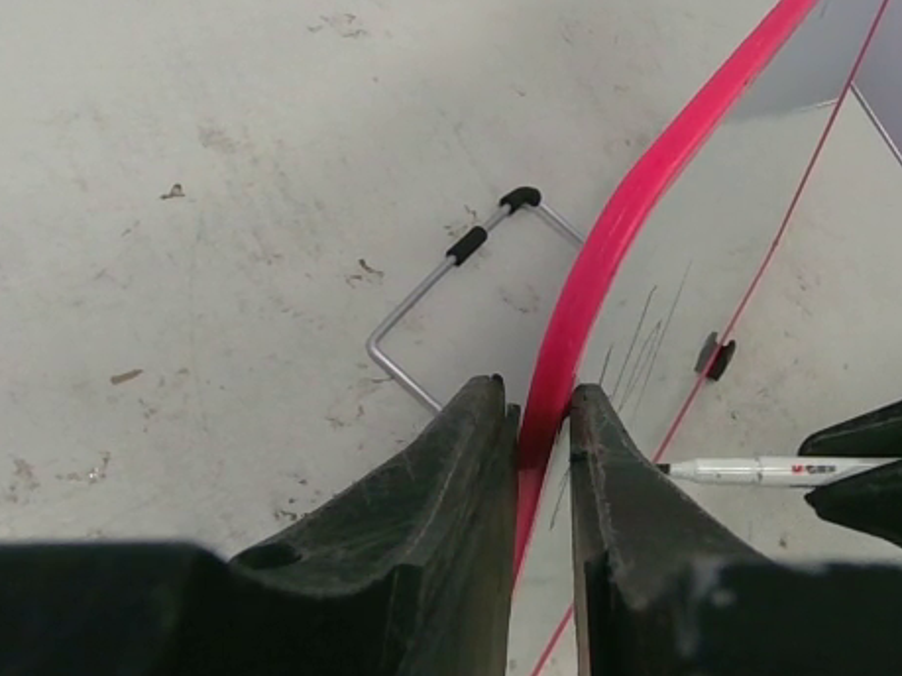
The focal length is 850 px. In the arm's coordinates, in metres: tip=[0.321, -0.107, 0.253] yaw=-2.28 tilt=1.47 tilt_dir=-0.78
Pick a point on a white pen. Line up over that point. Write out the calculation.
White pen: pixel (777, 472)
Spot straight below the gripper: (196, 625)
Error right in the picture: about 0.133 m
Error up in the picture: about 0.036 m
Picture right, in the arm's axes = (cos(yaw), sin(yaw)) = (cos(-2.28), sin(-2.28)) = (-0.651, -0.759)
Picture up, in the arm's axes = (-sin(yaw), cos(yaw)) = (0.759, -0.651)
Move = error right * picture right + error up * picture up = 0.133 * (-0.651, -0.759) + 0.036 * (0.759, -0.651) = (-0.059, -0.124) m
New position = tip + move = (0.321, -0.107) + (-0.059, -0.124) = (0.262, -0.231) m
Length of the move = sqrt((-0.059)^2 + (-0.124)^2) = 0.137 m
Lined up before the move (within 0.02 m)? 0.137 >= 0.02, so no
